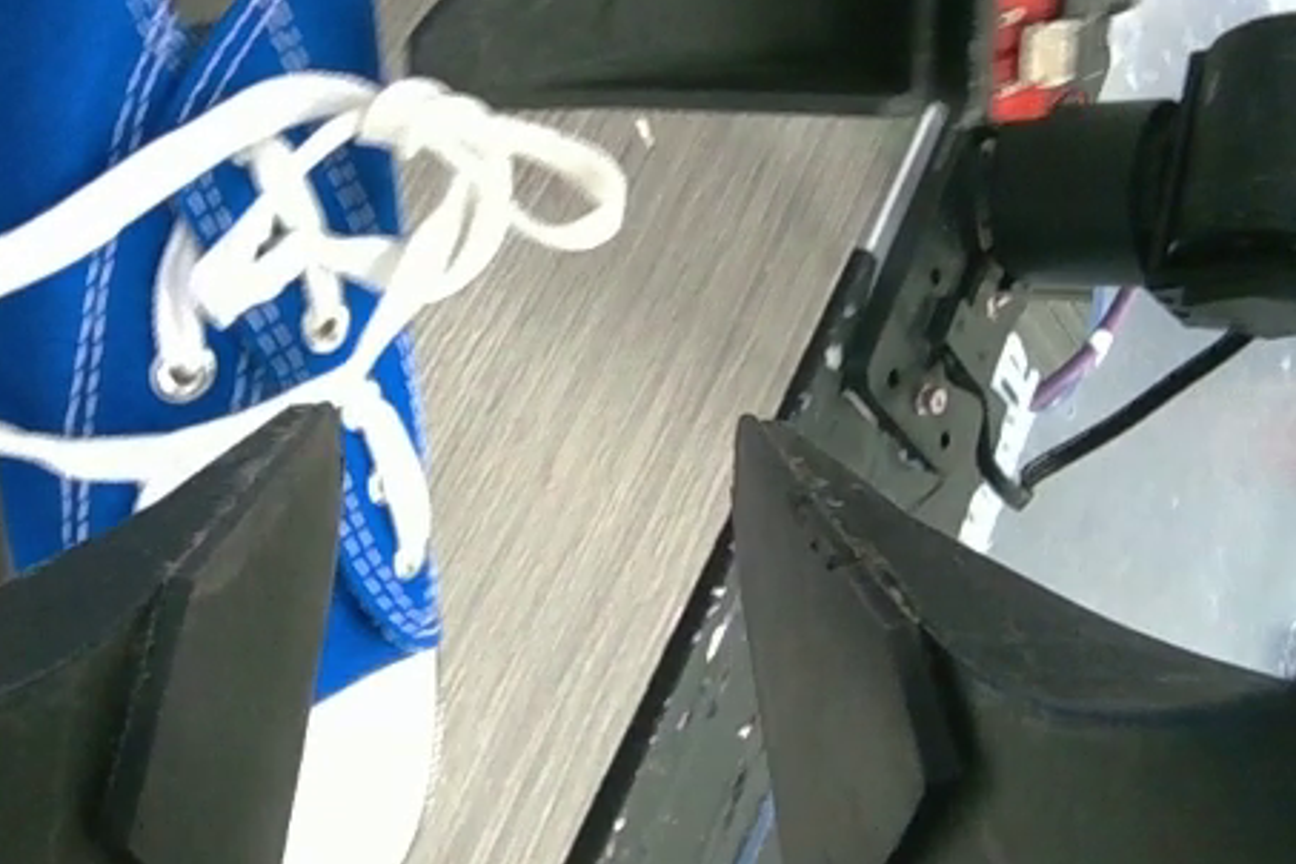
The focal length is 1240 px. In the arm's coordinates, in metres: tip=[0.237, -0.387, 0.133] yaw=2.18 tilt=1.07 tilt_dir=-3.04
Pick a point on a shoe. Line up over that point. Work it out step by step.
Shoe: at (170, 273)
Spot straight below the gripper: (125, 375)
Gap right in the image ~ -0.014 m, ignoring height (the point only appears right of the landing spot because of the viewpoint)
Gap up in the image ~ 0.020 m
Image right, in the arm's axes = (cos(yaw), sin(yaw)) = (cos(2.18), sin(2.18)) = (-0.572, 0.820)
Image up, in the arm's axes = (-sin(yaw), cos(yaw)) = (-0.820, -0.572)
Move = gap right * image right + gap up * image up = -0.014 * (-0.572, 0.820) + 0.020 * (-0.820, -0.572) = (-0.008, -0.023) m
New position = tip + move = (0.237, -0.387) + (-0.008, -0.023) = (0.229, -0.410) m
Length of the move = sqrt((-0.008)**2 + (-0.023)**2) = 0.024 m
Lined up before moving (within 0.02 m)? 0.024 >= 0.02, so no
